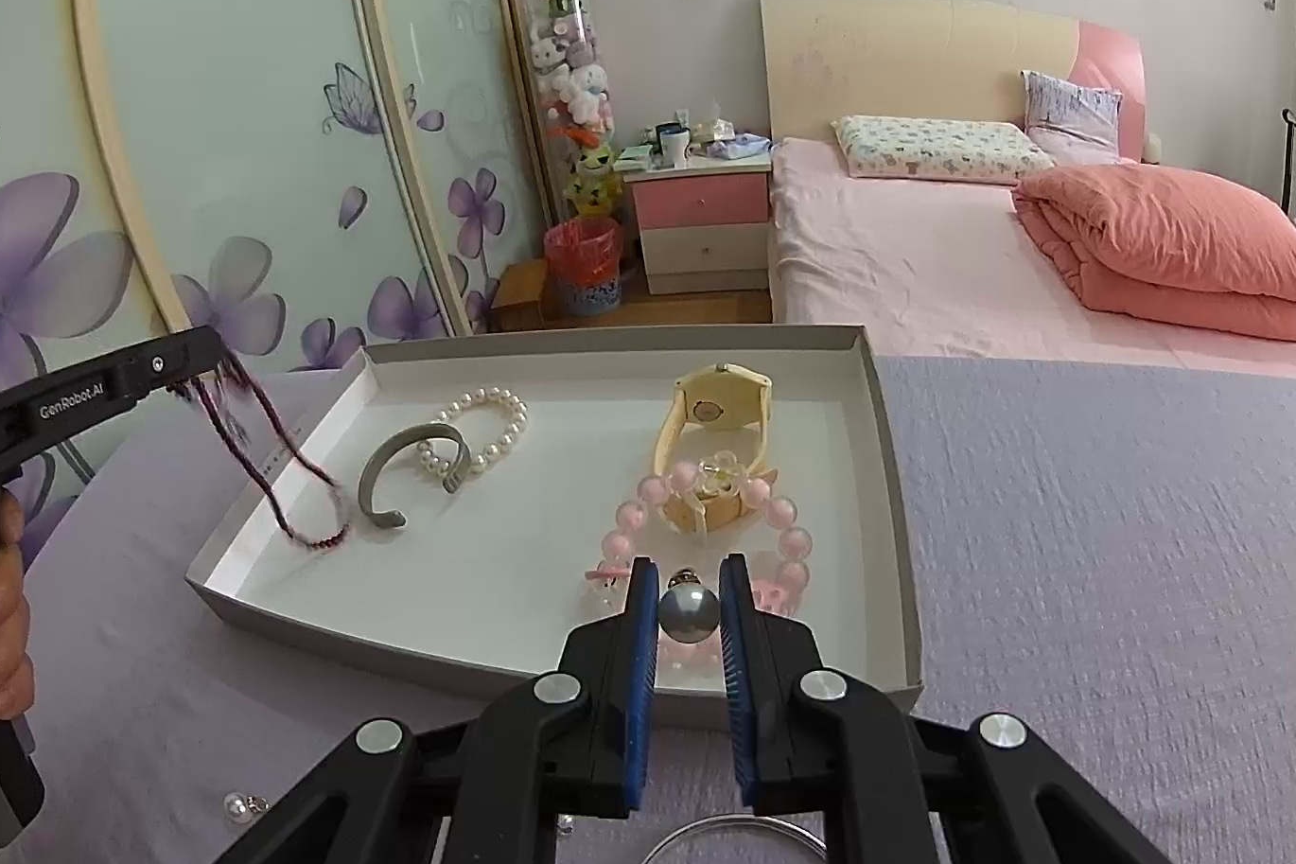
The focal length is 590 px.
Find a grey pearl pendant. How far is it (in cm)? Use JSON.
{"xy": [688, 609], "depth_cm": 11.6}
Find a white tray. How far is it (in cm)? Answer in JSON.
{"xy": [472, 597], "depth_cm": 23.2}
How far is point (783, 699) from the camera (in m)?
0.077
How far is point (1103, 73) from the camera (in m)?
1.443
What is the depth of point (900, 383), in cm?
31.6
